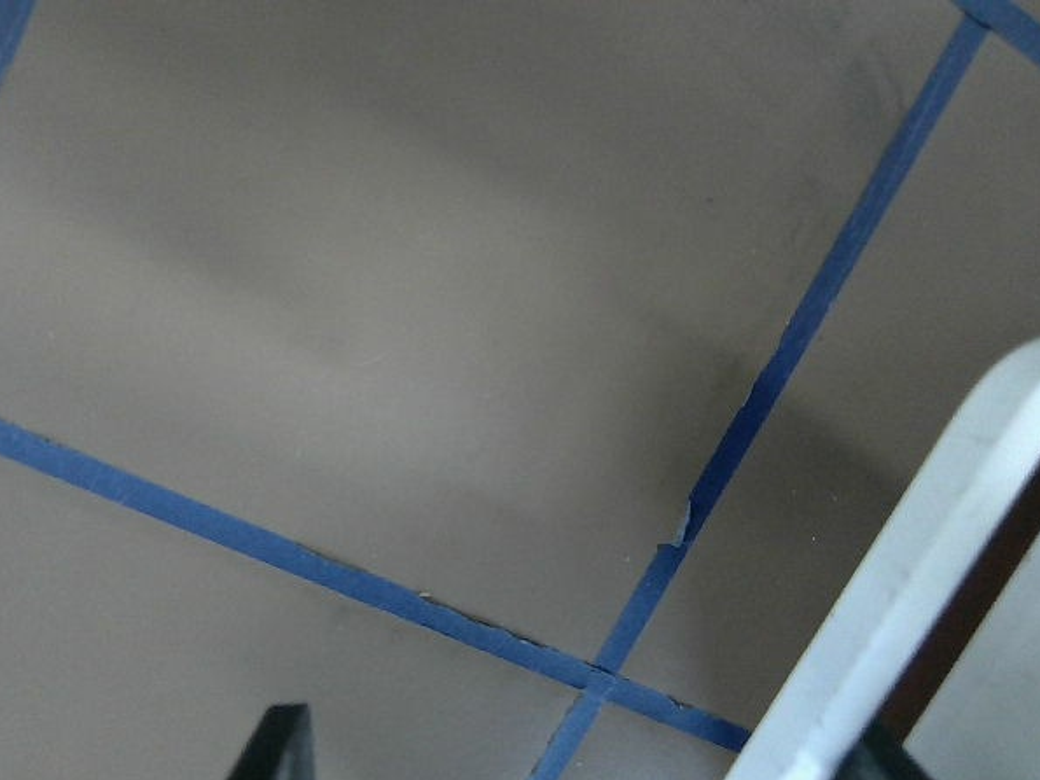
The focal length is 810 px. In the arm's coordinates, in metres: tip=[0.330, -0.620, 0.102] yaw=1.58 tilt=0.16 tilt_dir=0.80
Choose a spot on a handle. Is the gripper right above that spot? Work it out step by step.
Handle: pixel (909, 597)
Spot straight below the gripper: (493, 536)
Offset right in the picture ~ 0.061 m
Offset up in the picture ~ 0.029 m, ignoring height (the point only appears below the landing spot because of the viewpoint)
Picture right, in the arm's axes = (cos(yaw), sin(yaw)) = (cos(1.58), sin(1.58)) = (-0.009, 1.000)
Picture up, in the arm's axes = (-sin(yaw), cos(yaw)) = (-1.000, -0.009)
Move = offset right * picture right + offset up * picture up = 0.061 * (-0.009, 1.000) + 0.029 * (-1.000, -0.009) = (-0.030, 0.061) m
Goal = tip + move = (0.330, -0.620) + (-0.030, 0.061) = (0.300, -0.559) m
Distance to move = sqrt((-0.030)**2 + 0.061**2) = 0.068 m
Lined up (within 0.02 m)? 0.068 >= 0.02, so no
